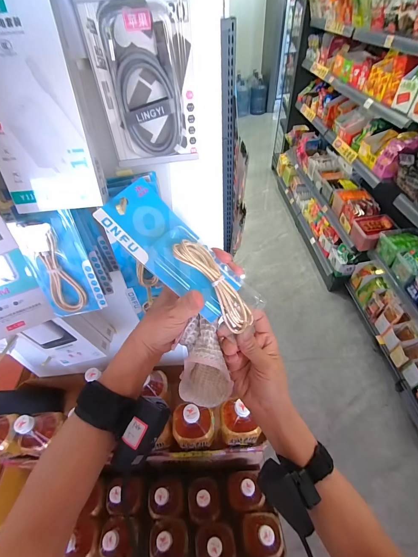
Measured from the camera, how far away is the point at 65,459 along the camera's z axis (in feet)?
0.752

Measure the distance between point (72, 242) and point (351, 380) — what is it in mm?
1753

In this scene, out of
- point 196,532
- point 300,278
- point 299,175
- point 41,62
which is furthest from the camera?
point 299,175

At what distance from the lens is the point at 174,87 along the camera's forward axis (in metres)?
0.248

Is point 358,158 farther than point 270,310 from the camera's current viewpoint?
No

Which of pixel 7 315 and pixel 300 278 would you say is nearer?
pixel 7 315

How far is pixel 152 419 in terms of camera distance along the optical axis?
0.804ft

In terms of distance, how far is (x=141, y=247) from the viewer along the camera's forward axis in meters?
0.266

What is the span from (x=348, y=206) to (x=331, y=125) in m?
0.634

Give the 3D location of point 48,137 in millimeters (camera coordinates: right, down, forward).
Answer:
(-136, -118, 224)

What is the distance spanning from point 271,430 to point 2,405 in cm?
73.5

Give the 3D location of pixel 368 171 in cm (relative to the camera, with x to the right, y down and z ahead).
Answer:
(81.9, -54.5, 140.8)

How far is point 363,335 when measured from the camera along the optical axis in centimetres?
158.9

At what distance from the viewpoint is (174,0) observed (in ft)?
0.709

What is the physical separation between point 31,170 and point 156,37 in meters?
0.155

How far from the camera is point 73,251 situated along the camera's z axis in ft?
1.000

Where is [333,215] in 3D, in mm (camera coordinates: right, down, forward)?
(855, -424, 1860)

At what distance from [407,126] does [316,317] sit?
1044 millimetres

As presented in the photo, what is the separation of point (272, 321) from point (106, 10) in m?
1.658

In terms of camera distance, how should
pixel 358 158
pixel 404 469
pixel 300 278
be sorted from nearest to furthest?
pixel 404 469 → pixel 358 158 → pixel 300 278

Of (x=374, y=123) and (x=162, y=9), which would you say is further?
(x=374, y=123)

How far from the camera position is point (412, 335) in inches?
51.77

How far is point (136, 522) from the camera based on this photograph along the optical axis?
1.945ft
